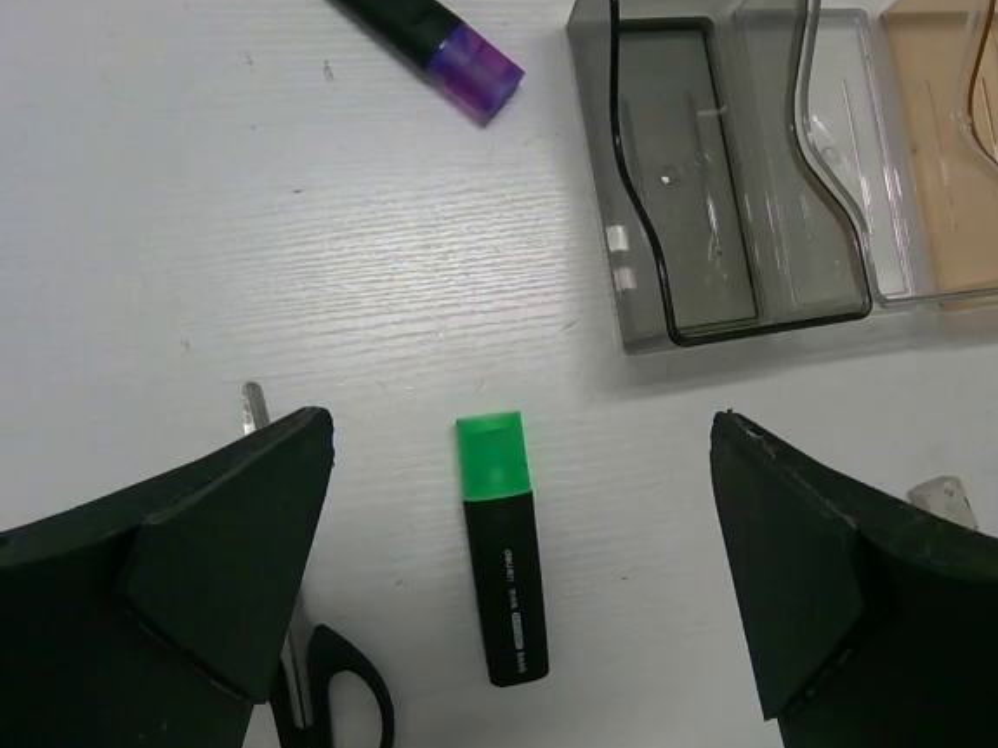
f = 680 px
teleop check: sideways distance from claw to the purple-capped highlighter near (408, 18)? (in inches)
Answer: left by 2.0 inches
How far forward until the jaws are level with the purple-capped highlighter near (408, 18)? (in inches)
Answer: 7.7 inches
Along the approach axis only, how far from the fingertips to the green-capped highlighter near (500, 538)? (in inches)
Answer: 1.1 inches
Tell me if the black-handled scissors near (313, 691) is further right than the fingers. (yes/no)
Answer: no
